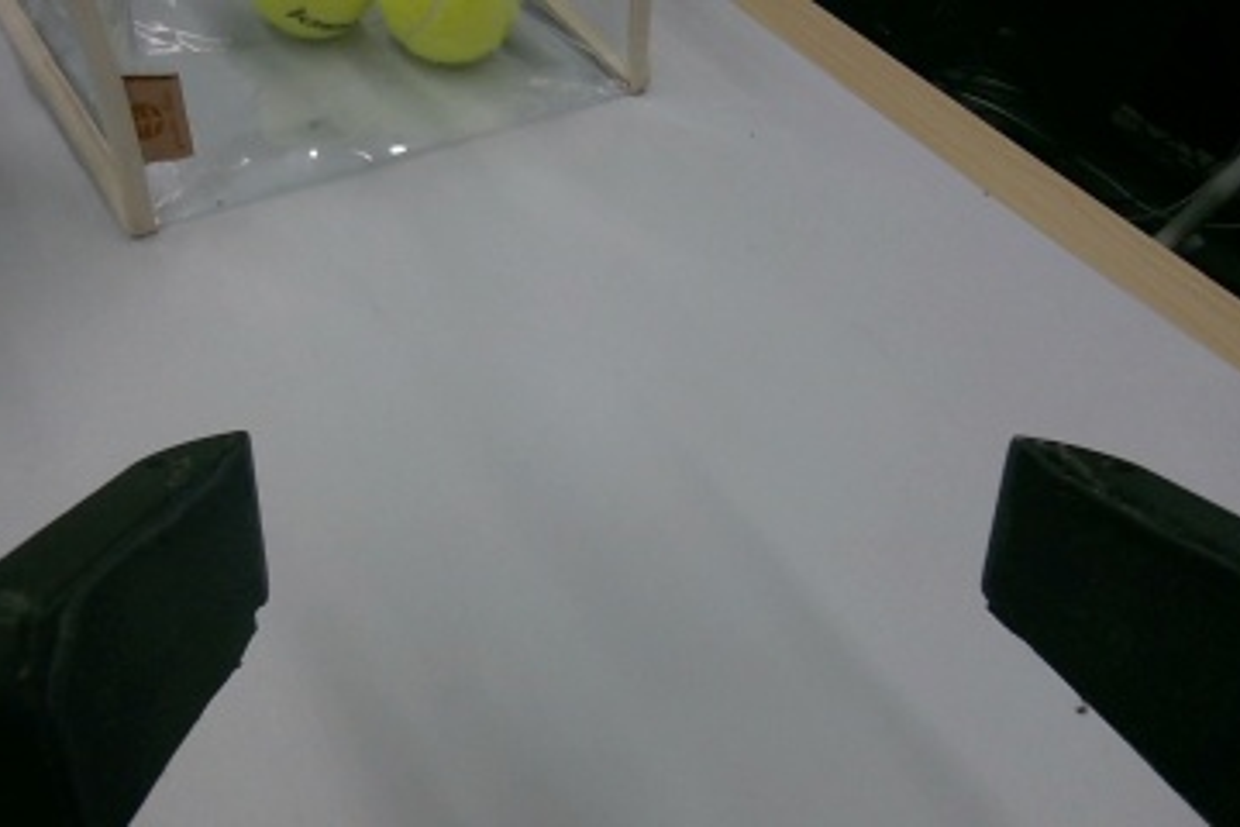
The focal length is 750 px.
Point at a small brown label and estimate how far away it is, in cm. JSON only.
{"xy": [149, 115], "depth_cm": 25.2}
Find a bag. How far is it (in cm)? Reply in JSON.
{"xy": [346, 105], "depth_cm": 34.1}
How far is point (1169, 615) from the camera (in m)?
0.068
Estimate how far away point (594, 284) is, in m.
0.297
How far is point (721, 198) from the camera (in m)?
0.340
